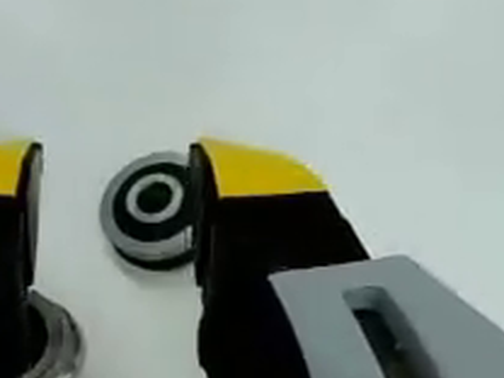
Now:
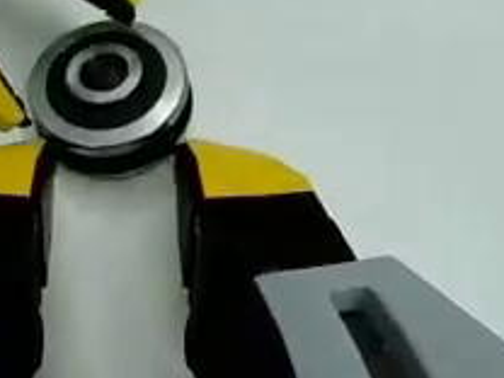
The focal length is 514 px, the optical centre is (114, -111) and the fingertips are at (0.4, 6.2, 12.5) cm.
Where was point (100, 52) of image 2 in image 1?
[152, 181]
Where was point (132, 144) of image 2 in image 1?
[178, 251]
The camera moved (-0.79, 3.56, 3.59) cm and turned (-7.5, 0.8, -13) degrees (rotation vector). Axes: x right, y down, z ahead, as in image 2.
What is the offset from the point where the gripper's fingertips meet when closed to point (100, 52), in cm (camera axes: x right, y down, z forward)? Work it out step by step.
Same point in image 1: (152, 181)
Lens distortion: too large to triangulate
Estimated depth ≈ 13.2 cm
Right of the camera = (x − centre x) × depth ÷ focal length = (100 − 114) × 13.2 ÷ 514 = -0.4 cm
Down from the camera = (y − centre y) × depth ÷ focal length = (52 − (-111)) × 13.2 ÷ 514 = 4.2 cm
From the fingertips = (right, down, depth) − fingertips = (-0.4, 4.2, 13.2) − (0.4, 6.2, 12.5) = (-0.8, -2.0, 0.7) cm
Between the fingers? no
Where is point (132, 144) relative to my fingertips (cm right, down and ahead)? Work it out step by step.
Same point in image 1: (178, 251)
Lens distortion: too large to triangulate
Estimated depth ≈ 11.1 cm
Right of the camera ≈ 0.4 cm
Down from the camera ≈ 6.0 cm
From the fingertips = (right, down, depth) − fingertips = (0.4, 6.0, 11.1) − (0.4, 6.2, 12.5) = (0.0, -0.2, -1.4) cm
Between the fingers? yes
